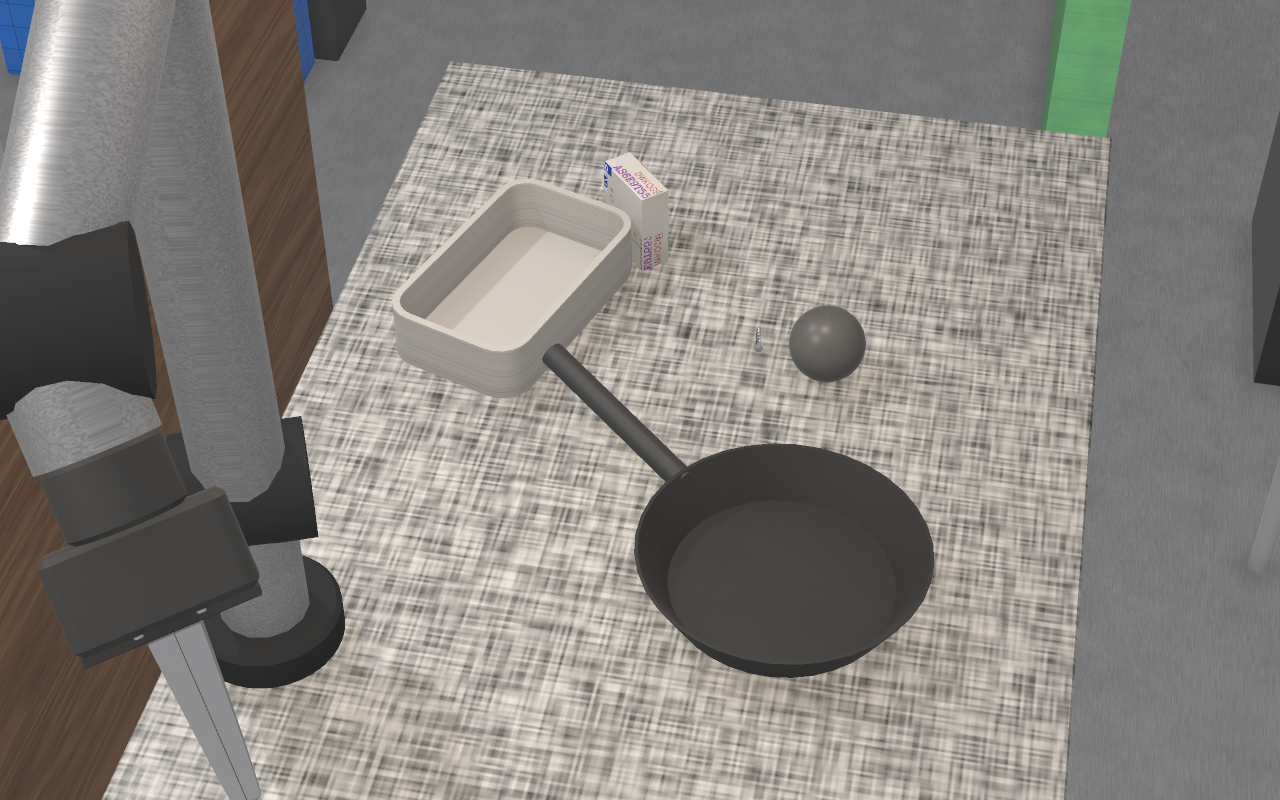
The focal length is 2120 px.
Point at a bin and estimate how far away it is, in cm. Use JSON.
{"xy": [512, 287], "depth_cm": 199.3}
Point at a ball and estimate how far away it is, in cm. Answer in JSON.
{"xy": [827, 343], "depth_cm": 185.3}
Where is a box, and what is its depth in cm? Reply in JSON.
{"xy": [640, 207], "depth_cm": 196.4}
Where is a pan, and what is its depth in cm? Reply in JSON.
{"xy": [770, 546], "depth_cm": 175.0}
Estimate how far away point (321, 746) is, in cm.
160.5
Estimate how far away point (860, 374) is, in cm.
190.9
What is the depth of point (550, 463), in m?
1.826
